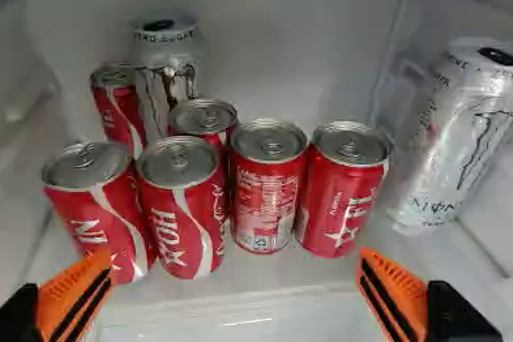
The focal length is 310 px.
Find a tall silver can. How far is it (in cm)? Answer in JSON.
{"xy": [484, 77], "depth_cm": 18.7}
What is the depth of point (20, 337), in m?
0.111
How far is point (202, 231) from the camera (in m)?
0.216
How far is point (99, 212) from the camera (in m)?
0.196
